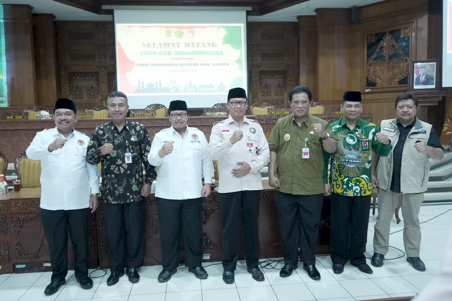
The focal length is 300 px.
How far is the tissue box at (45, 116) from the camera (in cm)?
548.8
